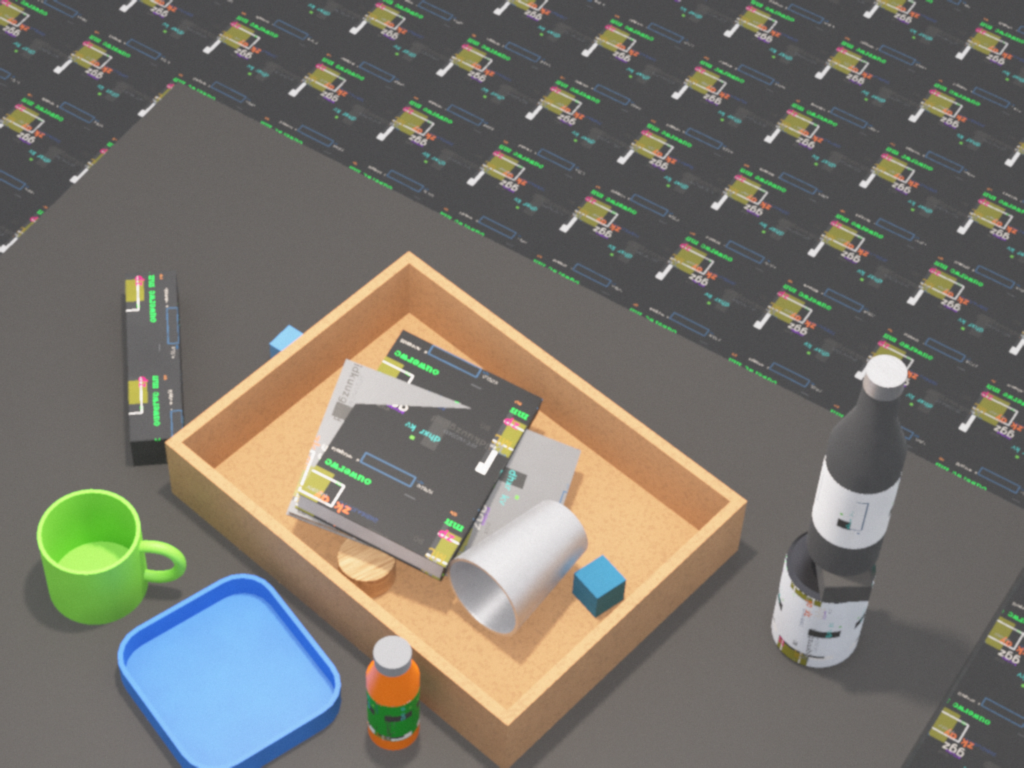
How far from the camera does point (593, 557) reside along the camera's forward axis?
2121 millimetres

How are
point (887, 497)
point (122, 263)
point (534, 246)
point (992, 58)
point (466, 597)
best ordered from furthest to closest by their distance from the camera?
1. point (992, 58)
2. point (534, 246)
3. point (122, 263)
4. point (466, 597)
5. point (887, 497)

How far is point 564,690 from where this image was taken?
1993mm

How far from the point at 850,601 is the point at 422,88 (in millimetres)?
1908

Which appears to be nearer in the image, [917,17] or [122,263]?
[122,263]

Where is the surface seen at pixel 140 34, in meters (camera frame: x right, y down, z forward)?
(-0.575, -0.541, 3.780)

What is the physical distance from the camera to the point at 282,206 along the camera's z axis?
2.360 meters

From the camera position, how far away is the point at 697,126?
3698 mm

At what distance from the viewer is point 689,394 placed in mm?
2237

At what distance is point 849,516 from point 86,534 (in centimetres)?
66.2

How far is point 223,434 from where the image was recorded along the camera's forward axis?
7.030 feet

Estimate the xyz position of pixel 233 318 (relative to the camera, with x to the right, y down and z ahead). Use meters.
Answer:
(-0.259, -0.061, 2.274)

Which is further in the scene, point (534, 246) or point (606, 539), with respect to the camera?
point (534, 246)

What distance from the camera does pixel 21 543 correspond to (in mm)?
2116

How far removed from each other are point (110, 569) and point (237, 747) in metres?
0.180

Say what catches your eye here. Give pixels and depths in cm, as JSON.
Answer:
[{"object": "book", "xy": [420, 458], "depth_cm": 209.3}, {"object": "mug", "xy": [99, 557], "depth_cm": 210.5}]

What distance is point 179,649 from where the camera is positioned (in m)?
2.052

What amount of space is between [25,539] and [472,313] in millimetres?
441
